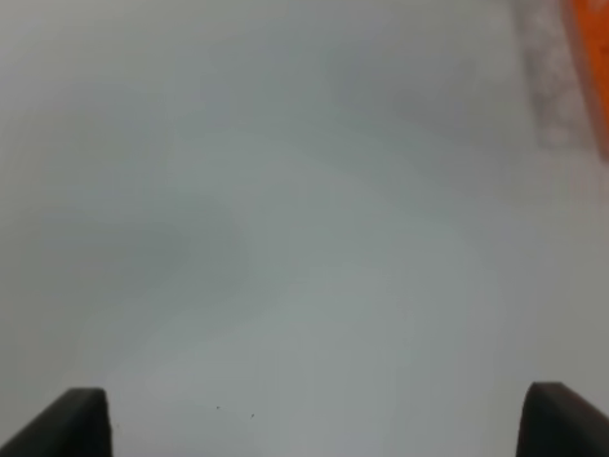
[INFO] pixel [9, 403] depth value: 360 mm
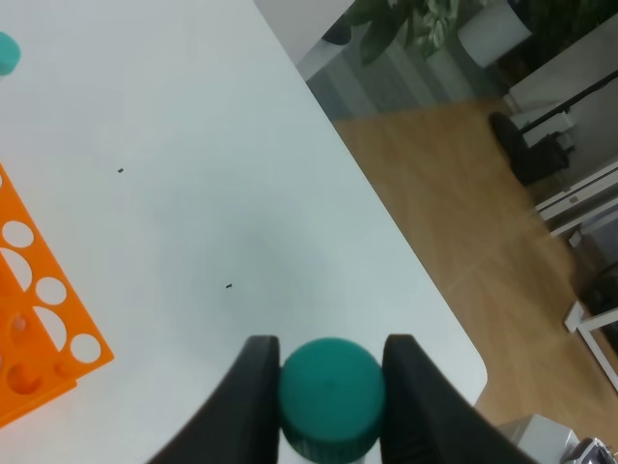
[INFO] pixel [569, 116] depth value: 3719 mm
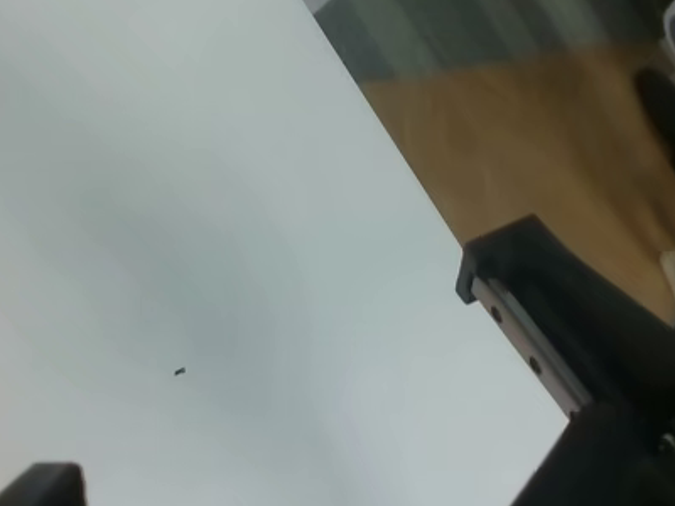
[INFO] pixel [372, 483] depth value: 481 mm
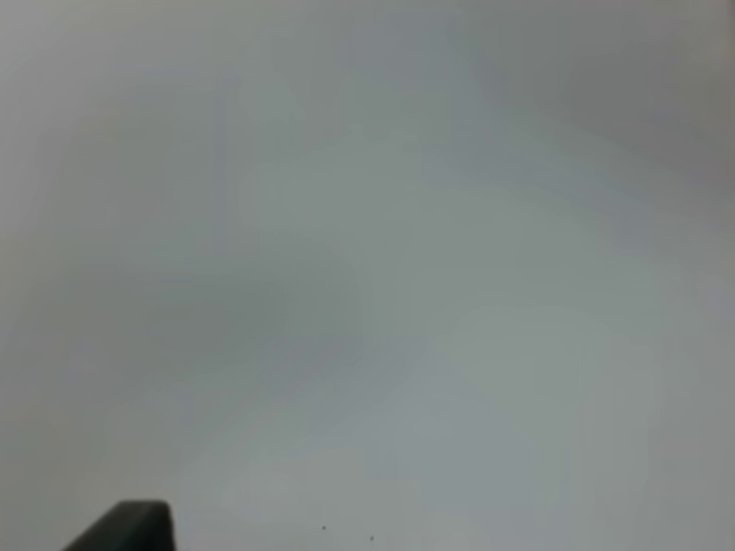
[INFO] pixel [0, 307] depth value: 406 mm
